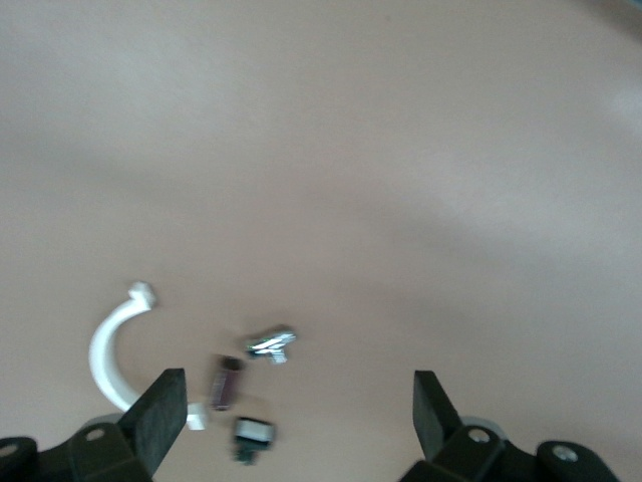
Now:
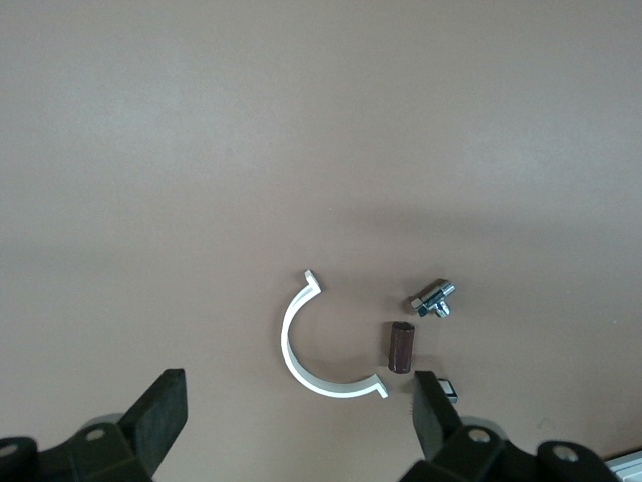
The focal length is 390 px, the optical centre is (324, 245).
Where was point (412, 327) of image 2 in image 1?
[243, 366]
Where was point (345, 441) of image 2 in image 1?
hidden
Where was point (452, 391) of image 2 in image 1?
[272, 436]
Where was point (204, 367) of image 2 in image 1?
[9, 355]
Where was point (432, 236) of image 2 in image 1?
[283, 280]
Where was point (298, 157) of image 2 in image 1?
[154, 163]
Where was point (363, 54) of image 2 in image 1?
[247, 73]
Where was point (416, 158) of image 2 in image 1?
[282, 197]
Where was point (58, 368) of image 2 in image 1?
out of view
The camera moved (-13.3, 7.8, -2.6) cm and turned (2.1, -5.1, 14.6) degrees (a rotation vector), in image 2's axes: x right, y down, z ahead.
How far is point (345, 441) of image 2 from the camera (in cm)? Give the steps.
Same point in image 1: hidden, so can't triangulate
Depth ≈ 55.5 cm
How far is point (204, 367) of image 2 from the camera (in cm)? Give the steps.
Same point in image 1: (9, 355)
Lens distortion: small
Corrected for the turn = (9, 355) rotated by (-2.1, 5.1, -14.6) degrees = (95, 432)
Disparity in x = 95 − 204 = -109 px
Pixels from centre = 95 − 324 = -229 px
Depth = (focal length × move right − pixels from centre × move ahead) / disparity = (390 × (-13.3) − (-229) × (-2.6)) / (-109) = (-5187 − 595.4) / (-109) = -5782.4 / (-109) = 53.0 cm
